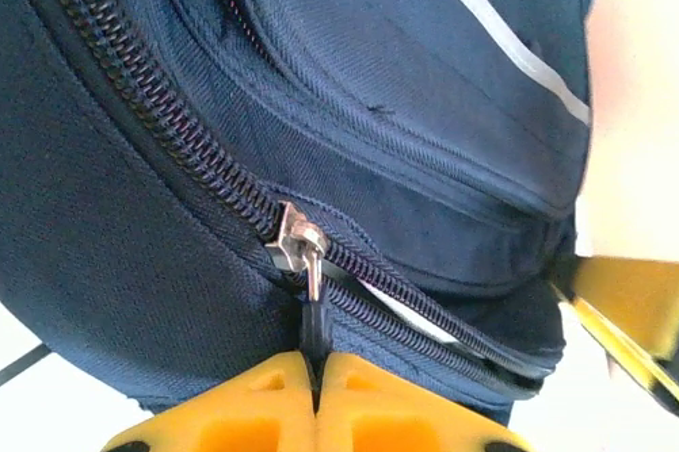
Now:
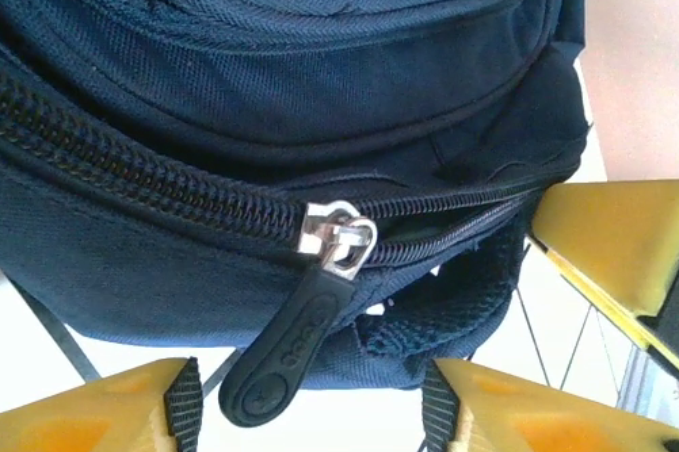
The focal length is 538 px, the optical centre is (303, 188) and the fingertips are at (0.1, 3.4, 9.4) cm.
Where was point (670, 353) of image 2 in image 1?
[678, 390]
